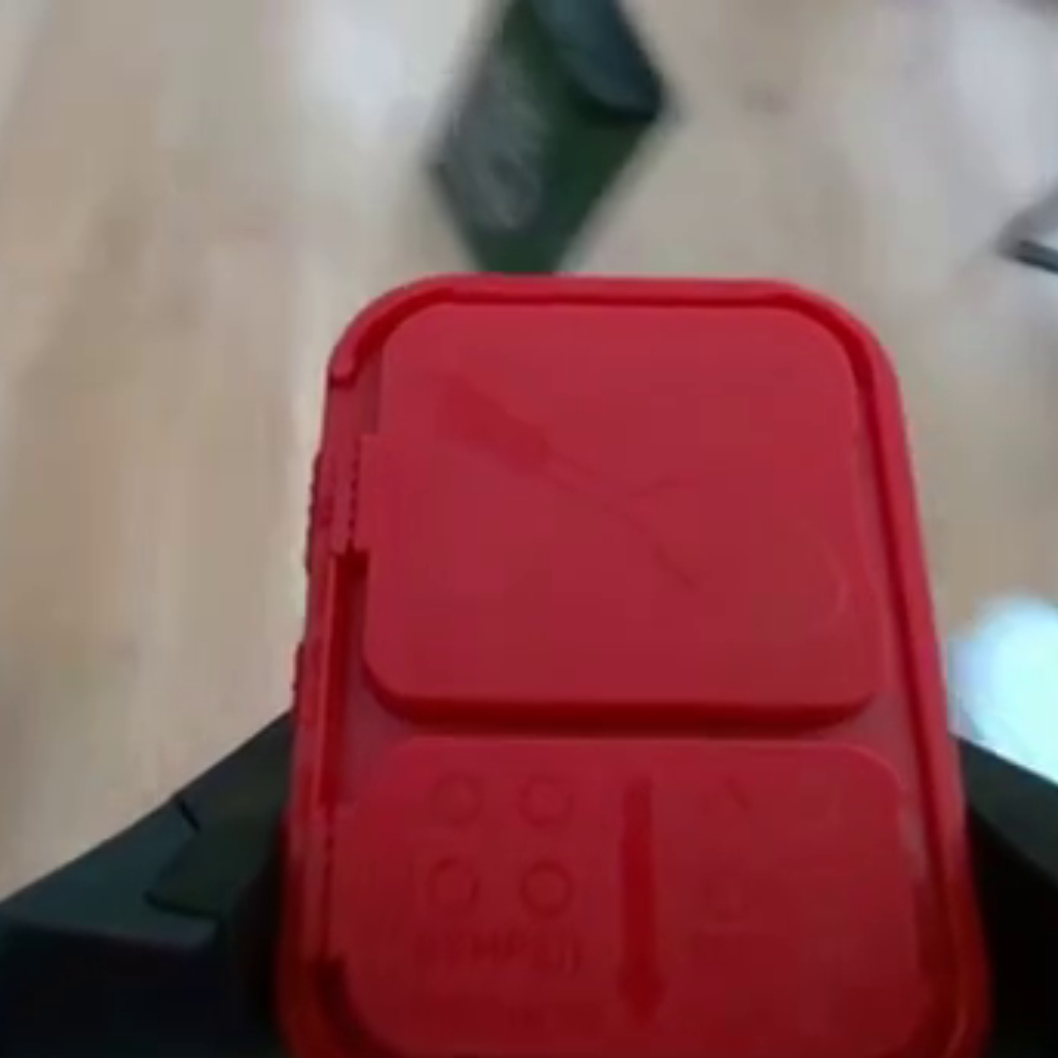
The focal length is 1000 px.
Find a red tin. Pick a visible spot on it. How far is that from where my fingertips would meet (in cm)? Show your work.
Where the fingertips would meet: pixel (594, 715), depth: about 10.9 cm
Red tin: pixel (621, 680), depth: about 7.2 cm
Ahead = object depth - fingertip depth = 7.2 - 10.9 = -3.7 cm
Right of the fingertips: about -0.2 cm
Down from the fingertips: about -0.9 cm
Total distance = sqrt(ahead^2 + right^2 + down^2) = sqrt((-3.7)^2 + (-0.2)^2 + (-0.9)^2) = 3.8 cm
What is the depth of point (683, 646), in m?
0.073
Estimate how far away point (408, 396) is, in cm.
8.2
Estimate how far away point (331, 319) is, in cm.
29.7
